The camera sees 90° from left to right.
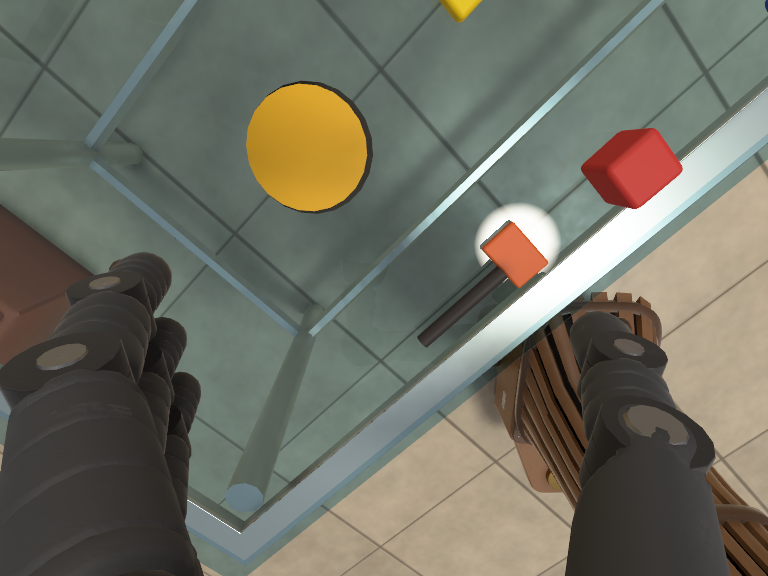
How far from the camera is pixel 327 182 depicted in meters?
0.330

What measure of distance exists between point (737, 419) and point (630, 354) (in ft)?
5.910

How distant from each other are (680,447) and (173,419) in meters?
0.130

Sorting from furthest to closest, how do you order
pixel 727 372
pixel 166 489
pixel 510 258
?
pixel 727 372 > pixel 510 258 > pixel 166 489

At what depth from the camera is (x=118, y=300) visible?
89 mm

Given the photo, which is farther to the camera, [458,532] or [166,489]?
[458,532]

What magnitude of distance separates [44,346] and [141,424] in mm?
28

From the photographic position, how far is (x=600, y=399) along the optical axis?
9.7cm

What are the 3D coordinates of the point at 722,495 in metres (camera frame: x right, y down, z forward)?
(0.592, 0.363, 0.675)

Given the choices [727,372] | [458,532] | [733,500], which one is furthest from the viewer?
[458,532]

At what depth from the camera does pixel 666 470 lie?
0.072 metres

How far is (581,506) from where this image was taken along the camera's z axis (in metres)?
0.074

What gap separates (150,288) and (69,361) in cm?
4.3

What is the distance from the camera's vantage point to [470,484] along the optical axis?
1.455m

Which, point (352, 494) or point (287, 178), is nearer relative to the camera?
point (287, 178)

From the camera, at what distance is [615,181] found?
1.067 ft

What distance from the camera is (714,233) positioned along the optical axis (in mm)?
1152

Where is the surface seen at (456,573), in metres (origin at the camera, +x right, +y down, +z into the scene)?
(0.303, 1.193, 1.613)

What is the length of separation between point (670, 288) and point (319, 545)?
1.582 meters

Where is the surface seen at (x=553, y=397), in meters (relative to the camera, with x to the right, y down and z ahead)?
(0.399, 0.258, 0.908)

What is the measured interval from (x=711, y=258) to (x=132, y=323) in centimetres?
152.1

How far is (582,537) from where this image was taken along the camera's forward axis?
0.221 ft
